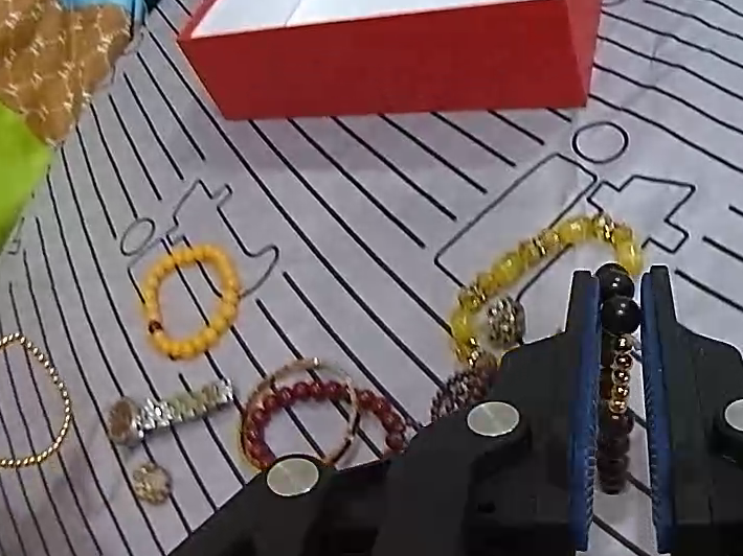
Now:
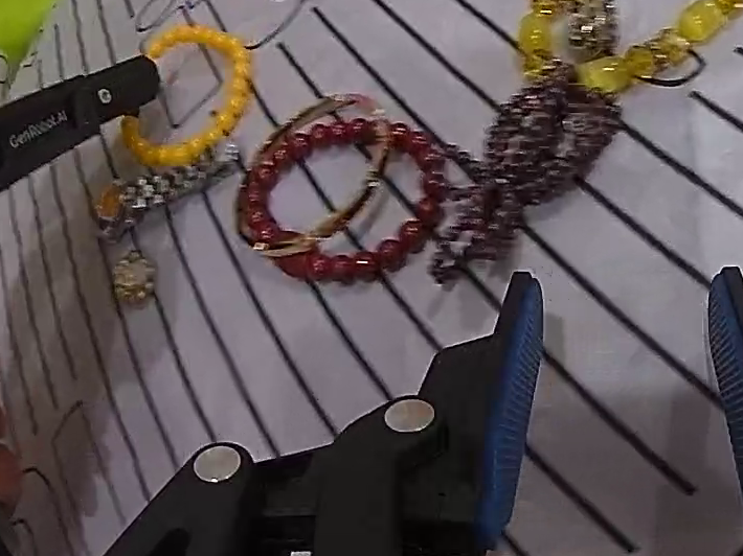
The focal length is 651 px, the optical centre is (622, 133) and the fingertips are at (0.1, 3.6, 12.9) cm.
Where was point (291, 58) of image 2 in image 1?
[268, 314]
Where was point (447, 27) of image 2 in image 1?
[395, 308]
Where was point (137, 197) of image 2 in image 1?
[146, 419]
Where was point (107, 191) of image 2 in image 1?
[115, 407]
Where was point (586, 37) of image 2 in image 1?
[501, 334]
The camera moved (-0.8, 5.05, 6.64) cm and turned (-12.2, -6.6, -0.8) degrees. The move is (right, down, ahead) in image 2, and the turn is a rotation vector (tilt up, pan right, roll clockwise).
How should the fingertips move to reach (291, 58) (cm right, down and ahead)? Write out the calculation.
Same point in image 1: (268, 314)
Lens distortion: too large to triangulate
Depth ~ 21.3 cm
Right of the camera ~ -12.0 cm
Down from the camera ~ -2.7 cm
Offset = (right, down, depth) - fingertips = (-12.0, -2.7, 21.3) - (0.1, 3.6, 12.9) = (-12.1, -6.3, 8.4) cm
Would closing now pinch that exact spot? no
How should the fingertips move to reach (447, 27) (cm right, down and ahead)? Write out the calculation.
Same point in image 1: (395, 308)
Lens distortion: too large to triangulate
Depth ~ 20.4 cm
Right of the camera ~ -5.7 cm
Down from the camera ~ -3.4 cm
Offset = (right, down, depth) - fingertips = (-5.7, -3.4, 20.4) - (0.1, 3.6, 12.9) = (-5.8, -7.0, 7.5) cm
Would closing now pinch that exact spot? no
